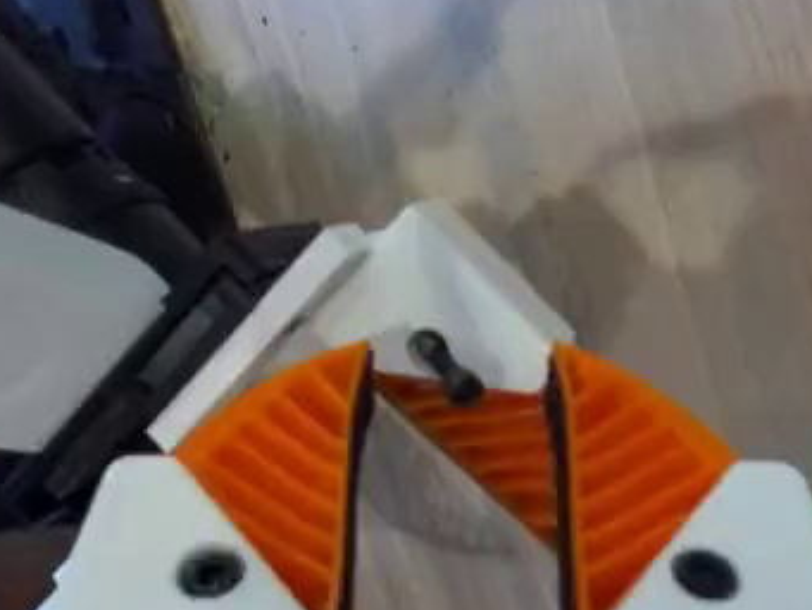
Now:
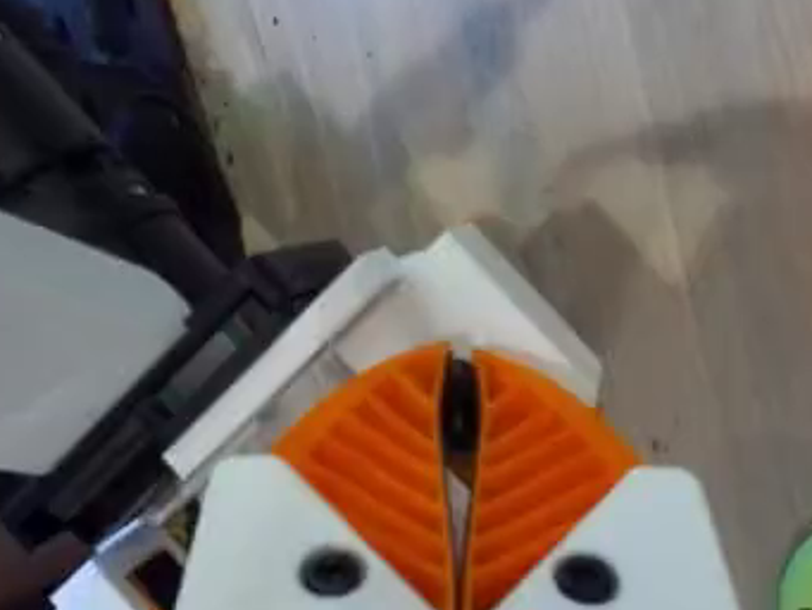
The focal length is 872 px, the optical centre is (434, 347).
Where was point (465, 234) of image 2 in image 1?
[429, 210]
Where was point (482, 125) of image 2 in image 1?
[468, 113]
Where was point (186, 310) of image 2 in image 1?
[165, 290]
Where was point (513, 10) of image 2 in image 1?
out of view
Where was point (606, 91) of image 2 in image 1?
[587, 74]
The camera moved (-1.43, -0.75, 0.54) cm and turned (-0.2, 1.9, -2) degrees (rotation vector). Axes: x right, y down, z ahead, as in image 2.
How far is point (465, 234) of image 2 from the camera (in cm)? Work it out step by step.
Same point in image 1: (429, 210)
Lens distortion: small
Without the rotation = (429, 210) rotated by (0.2, -1.9, 2) degrees = (405, 206)
Disparity in x = 405 − 465 = -60 px
Pixels from centre = 405 − 434 = -29 px
Depth = (focal length × move right − pixels from centre × move ahead) / disparity = (872 × (-1.43) − (-29) × 0.54) / (-60) = (-1246.96 − (-15.66)) / (-60) = -1231.3 / (-60) = 20.5 cm
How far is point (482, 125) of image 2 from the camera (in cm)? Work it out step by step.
Same point in image 1: (468, 113)
Lens distortion: small
Without the rotation = (468, 113) rotated by (0.2, -1.9, 2) degrees = (447, 111)
Disparity in x = 447 − 482 = -35 px
Pixels from centre = 447 − 434 = 13 px
Depth = (focal length × move right − pixels from centre × move ahead) / disparity = (872 × (-1.43) − 13 × 0.54) / (-35) = (-1246.96 − 7.02) / (-35) = -1253.98 / (-35) = 35.8 cm
